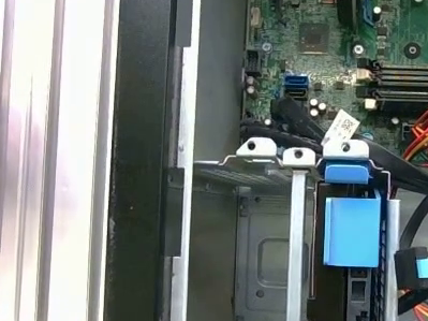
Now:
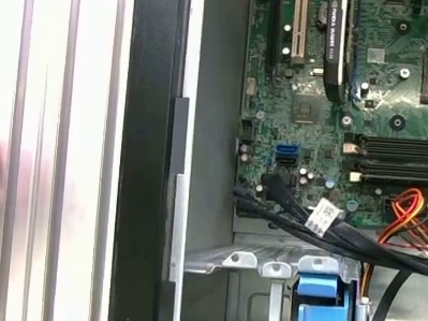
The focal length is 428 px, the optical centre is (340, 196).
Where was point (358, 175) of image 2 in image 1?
[374, 102]
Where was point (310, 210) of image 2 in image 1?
[326, 128]
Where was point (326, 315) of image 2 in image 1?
[357, 206]
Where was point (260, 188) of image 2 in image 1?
[268, 121]
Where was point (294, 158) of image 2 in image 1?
[304, 90]
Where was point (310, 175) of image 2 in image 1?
[321, 106]
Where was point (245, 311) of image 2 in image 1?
[255, 260]
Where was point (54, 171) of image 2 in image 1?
[46, 118]
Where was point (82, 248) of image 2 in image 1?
[78, 199]
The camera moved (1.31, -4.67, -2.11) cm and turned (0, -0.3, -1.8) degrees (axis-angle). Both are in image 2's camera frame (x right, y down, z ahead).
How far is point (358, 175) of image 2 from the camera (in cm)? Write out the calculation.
In image 1: (374, 102)
Lens distortion: small
Without the rotation = (374, 102) rotated by (0, 0.3, 1.8) degrees = (379, 103)
Parallax in y = 103 - 175 = -72 px
Pixels from centre = 103 - 196 = -93 px
Depth = (focal length · move down - pixels from centre · move ahead) / parallax = (428 · (-4.67) - (-93) · (-2.11)) / (-72) = (-1998.76 - 196.23) / (-72) = -2194.99 / (-72) = 30.5 cm
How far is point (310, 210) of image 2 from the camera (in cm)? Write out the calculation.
In image 1: (326, 128)
Lens distortion: small
Without the rotation = (326, 128) rotated by (0, 0.3, 1.8) degrees = (330, 128)
Parallax in y = 128 - 210 = -82 px
Pixels from centre = 128 - 196 = -68 px
Depth = (focal length · move down - pixels from centre · move ahead) / parallax = (428 · (-4.67) - (-68) · (-2.11)) / (-82) = (-1998.76 - 143.48) / (-82) = -2142.24 / (-82) = 26.1 cm
